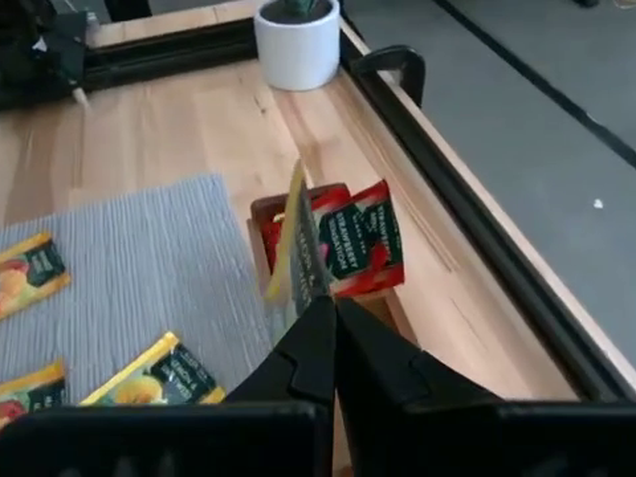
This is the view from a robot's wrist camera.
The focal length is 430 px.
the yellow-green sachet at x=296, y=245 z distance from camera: 14.7 cm
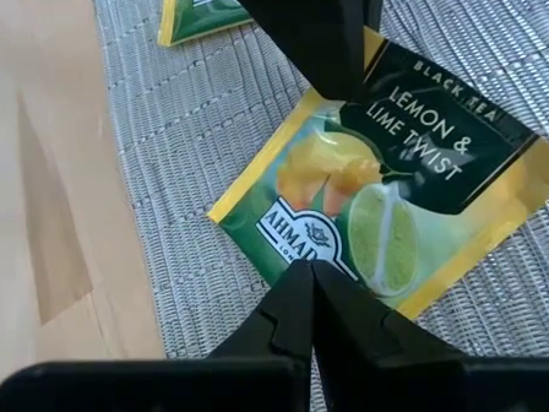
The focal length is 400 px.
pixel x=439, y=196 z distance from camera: 9.5 cm
